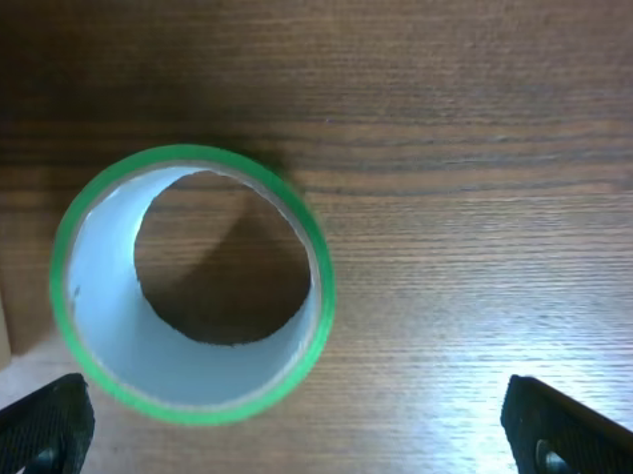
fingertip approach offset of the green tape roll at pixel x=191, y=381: 5 cm
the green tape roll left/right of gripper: left
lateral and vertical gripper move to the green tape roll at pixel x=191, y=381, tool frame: left: 4 cm; down: 4 cm
